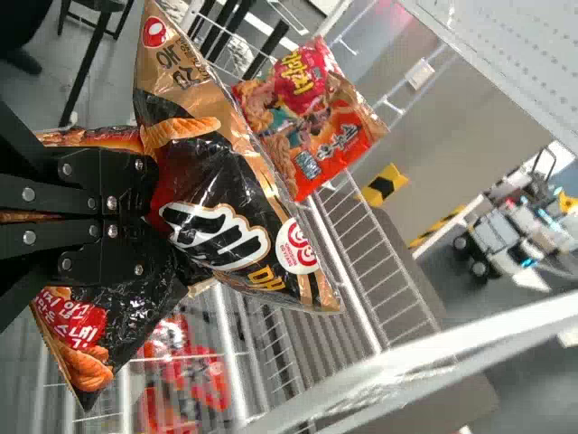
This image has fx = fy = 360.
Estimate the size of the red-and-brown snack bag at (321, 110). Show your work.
Actual size ≈ 20.3 cm
Edges: (264, 145), (355, 90)
Size in pixels = √((355 - 264)² + (145 - 90)²) = 106 px
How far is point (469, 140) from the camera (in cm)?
168.7
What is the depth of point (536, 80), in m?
0.431
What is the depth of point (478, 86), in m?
1.517
